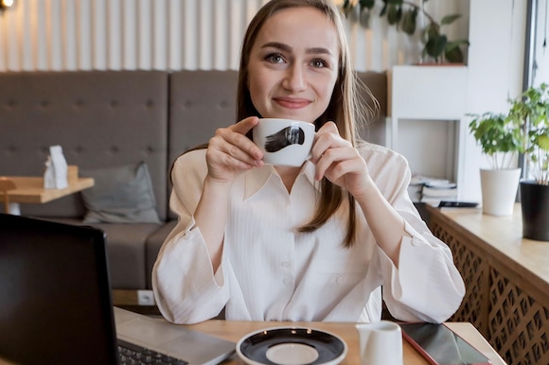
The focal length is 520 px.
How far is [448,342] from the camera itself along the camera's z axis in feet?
2.59

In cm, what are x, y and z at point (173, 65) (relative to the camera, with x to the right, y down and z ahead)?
(-65, -75, 336)

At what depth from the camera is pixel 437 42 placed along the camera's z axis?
3.01 metres

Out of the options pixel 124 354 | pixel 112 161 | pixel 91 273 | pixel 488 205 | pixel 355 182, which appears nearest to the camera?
pixel 91 273

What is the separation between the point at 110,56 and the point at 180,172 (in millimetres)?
2430

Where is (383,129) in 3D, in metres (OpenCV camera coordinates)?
(0.67, -0.33, 3.20)

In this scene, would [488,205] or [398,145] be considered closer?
[488,205]

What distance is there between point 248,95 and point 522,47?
2.30 meters

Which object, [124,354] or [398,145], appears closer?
[124,354]

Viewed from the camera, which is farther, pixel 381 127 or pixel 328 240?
pixel 381 127

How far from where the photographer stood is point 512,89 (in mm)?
3013

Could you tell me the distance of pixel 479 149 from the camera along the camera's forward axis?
121 inches

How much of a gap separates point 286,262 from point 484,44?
2429mm

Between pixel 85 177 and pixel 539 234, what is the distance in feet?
7.78

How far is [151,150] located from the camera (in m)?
3.15

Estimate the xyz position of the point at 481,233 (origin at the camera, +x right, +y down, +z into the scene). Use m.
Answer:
(0.77, 0.19, 1.94)

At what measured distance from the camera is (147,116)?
3.15m

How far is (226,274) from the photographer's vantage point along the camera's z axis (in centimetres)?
104

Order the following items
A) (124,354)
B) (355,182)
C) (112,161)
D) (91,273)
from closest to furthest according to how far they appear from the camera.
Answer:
1. (91,273)
2. (124,354)
3. (355,182)
4. (112,161)

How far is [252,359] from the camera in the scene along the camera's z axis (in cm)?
70

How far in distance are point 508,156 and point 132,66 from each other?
2.36 metres

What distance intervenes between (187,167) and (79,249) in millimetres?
689

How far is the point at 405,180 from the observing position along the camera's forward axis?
1150 millimetres
